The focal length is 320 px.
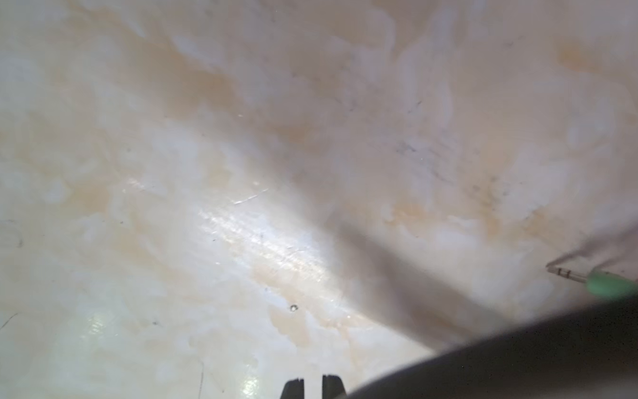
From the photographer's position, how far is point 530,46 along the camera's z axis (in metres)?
0.109

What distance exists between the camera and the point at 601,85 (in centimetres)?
11.5

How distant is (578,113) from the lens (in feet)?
0.386

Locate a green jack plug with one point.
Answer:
(610,283)

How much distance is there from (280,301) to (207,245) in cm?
4.1

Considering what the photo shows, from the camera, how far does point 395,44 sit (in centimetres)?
10.7

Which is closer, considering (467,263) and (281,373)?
(467,263)

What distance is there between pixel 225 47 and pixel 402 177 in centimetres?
7.5

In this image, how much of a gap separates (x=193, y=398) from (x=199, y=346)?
3.8 centimetres

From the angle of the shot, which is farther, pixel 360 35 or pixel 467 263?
pixel 467 263

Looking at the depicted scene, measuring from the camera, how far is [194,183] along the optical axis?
121 millimetres

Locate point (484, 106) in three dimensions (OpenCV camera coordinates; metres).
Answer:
(0.057, -0.030, 0.115)

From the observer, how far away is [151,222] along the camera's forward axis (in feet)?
0.417

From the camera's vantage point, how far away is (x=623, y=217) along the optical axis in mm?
135

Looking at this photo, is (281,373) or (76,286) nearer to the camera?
(76,286)

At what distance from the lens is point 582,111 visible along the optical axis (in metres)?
0.118

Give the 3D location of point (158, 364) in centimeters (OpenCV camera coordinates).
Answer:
(-8.2, 7.9, 15.7)

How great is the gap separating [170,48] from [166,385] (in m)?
0.153
